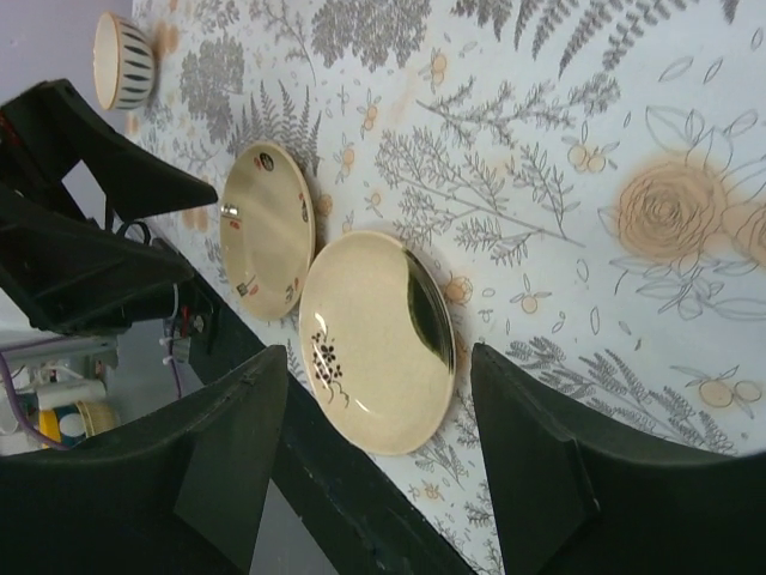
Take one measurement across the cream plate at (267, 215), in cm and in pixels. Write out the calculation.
Real size: about 14.9 cm
Edges: (267, 143), (267, 320)
Size in pixels = 320 - 143 = 177 px
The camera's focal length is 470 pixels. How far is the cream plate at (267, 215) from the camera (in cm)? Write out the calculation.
Distance = focal length * real size / size in pixels = 470 * 14.9 / 177 = 39.6 cm
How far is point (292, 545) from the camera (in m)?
0.446
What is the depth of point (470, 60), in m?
0.259
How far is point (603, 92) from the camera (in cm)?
21.1
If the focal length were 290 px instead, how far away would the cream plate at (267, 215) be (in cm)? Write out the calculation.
Distance = focal length * real size / size in pixels = 290 * 14.9 / 177 = 24.4 cm
